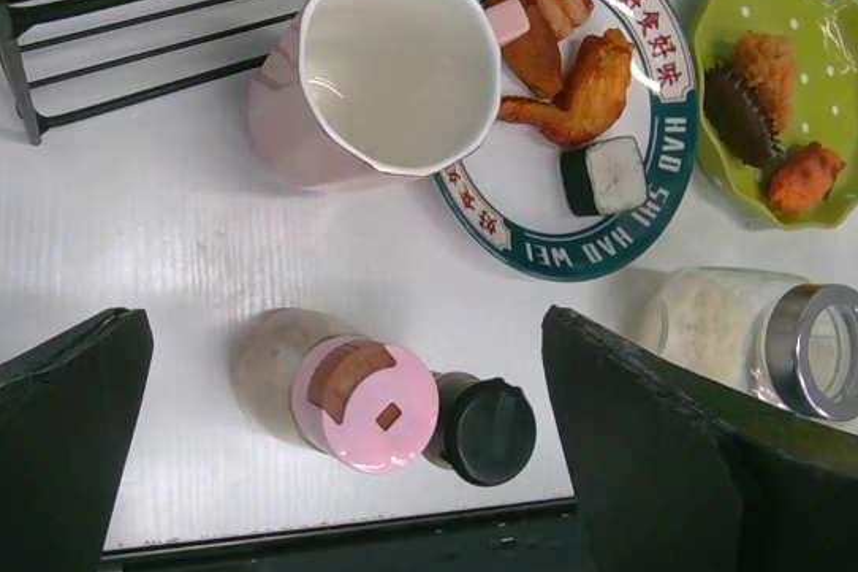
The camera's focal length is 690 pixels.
Question: Which direction, right or left, gets the pink-capped jar over to the lettered plate located at (501, 186)?
Answer: Right

Question: Looking at this photo, which direction (right or left) should the gripper shift to avoid the pink mug?
Answer: Left

Question: Looking at the picture, is the pink mug down or up from the pink-capped jar? Just say which.
Answer: Up

Question: In the image, is the lettered plate located at (501, 186) up or down from the pink mug?
Answer: Down

